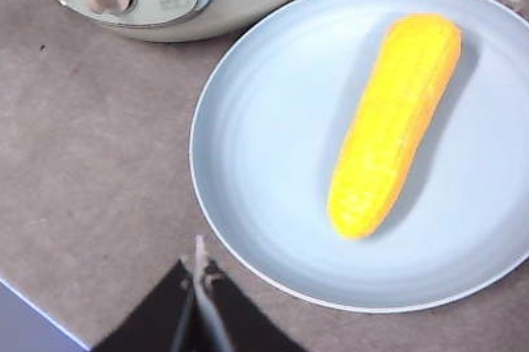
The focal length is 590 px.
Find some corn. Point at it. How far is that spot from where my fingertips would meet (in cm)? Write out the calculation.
Where the fingertips would meet: pixel (196, 272), depth ≈ 13.4 cm
Corn: pixel (420, 47), depth ≈ 31.3 cm
Forward = object depth − fingertip depth = 31.3 − 13.4 = 17.9 cm
Right of the fingertips ≈ 11.8 cm
Down from the fingertips ≈ -8.4 cm
Distance = √(forward² + right² + down²) = √(17.9² + 11.8² + (-8.4)²) = 23.0 cm
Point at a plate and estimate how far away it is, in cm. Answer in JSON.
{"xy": [491, 180], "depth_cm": 30.6}
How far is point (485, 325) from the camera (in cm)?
28.1
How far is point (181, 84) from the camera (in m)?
0.403
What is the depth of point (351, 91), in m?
0.354
